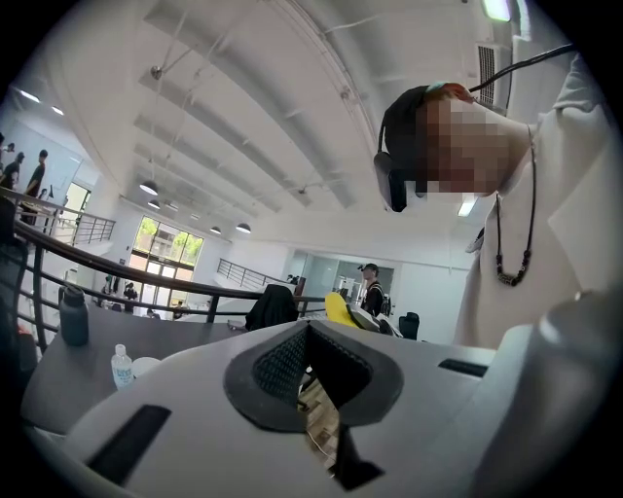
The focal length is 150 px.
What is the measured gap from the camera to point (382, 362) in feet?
0.180

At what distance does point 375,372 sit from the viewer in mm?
50

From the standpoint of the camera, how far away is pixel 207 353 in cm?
5.6
